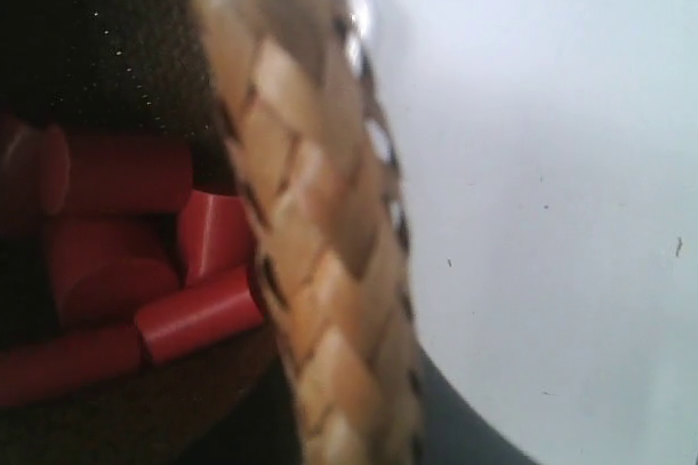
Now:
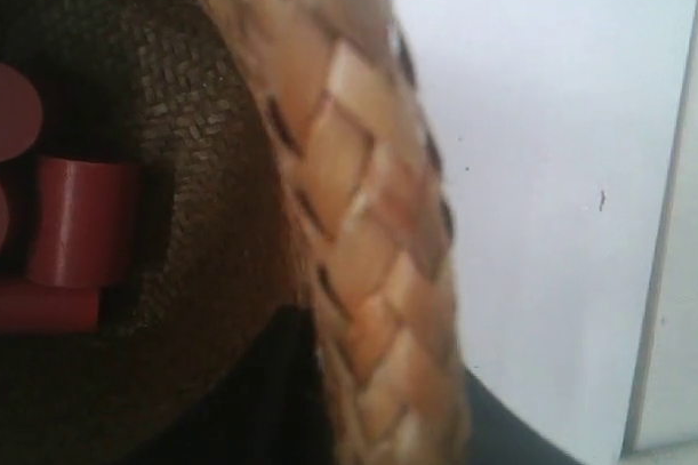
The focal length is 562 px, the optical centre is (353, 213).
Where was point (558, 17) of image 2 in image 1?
[642, 72]
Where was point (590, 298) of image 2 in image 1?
[663, 342]
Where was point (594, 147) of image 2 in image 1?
[674, 196]
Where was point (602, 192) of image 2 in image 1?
[679, 238]
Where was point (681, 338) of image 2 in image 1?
out of view
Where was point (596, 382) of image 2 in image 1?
[665, 424]
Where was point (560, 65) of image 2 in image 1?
[642, 117]
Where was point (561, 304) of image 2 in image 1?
[633, 344]
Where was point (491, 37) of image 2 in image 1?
[576, 88]
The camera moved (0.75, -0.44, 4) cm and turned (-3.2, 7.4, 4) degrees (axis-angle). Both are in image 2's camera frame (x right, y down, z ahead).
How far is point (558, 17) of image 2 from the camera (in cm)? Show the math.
Same point in image 1: (642, 72)
Lens distortion: small
Without the rotation = (642, 72) rotated by (3.2, -7.4, -4) degrees = (548, 30)
Shift in y = 30 − 17 = 13 px
Pixels from centre = 30 − 213 = -183 px
Depth = (focal length × move down − pixels from centre × move ahead) / shift = (562 × (-0.44) − (-183) × 4) / 13 = (-247.28 − (-732)) / 13 = 484.72 / 13 = 37.3 cm
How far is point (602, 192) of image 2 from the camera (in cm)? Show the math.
Same point in image 1: (679, 238)
Lens distortion: small
Without the rotation = (679, 238) rotated by (3.2, -7.4, -4) degrees = (588, 187)
Shift in x = 588 − 602 = -14 px
Pixels from centre = 588 − 353 = 235 px
Depth = (focal length × move right − pixels from centre × move ahead) / shift = (562 × 0.75 − 235 × 4) / (-14) = (421.5 − 940) / (-14) = -518.5 / (-14) = 37.0 cm
